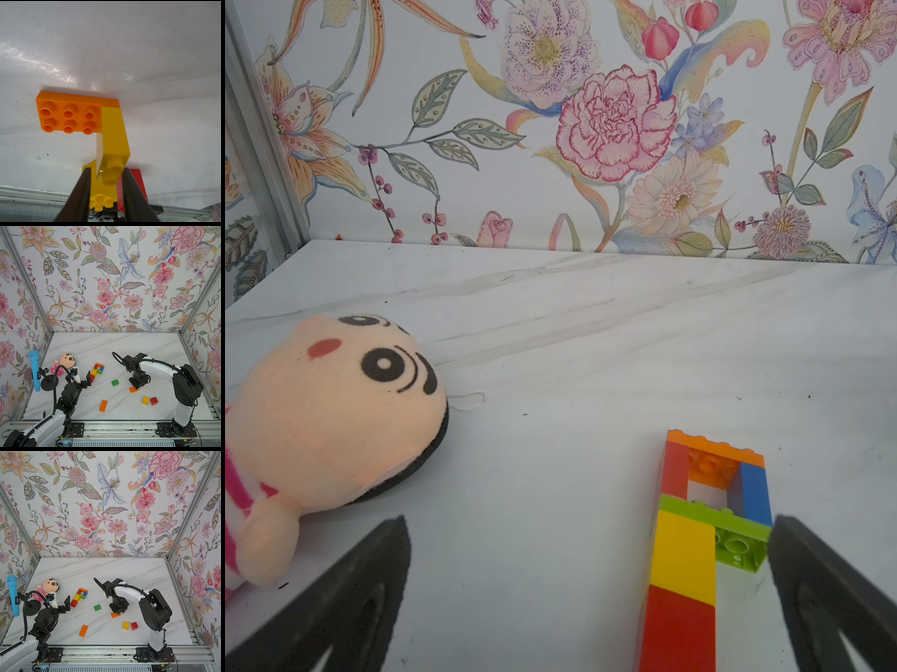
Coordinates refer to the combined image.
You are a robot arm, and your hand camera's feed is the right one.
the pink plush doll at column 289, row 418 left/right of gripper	left
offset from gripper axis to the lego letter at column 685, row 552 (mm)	48 right, 94 down
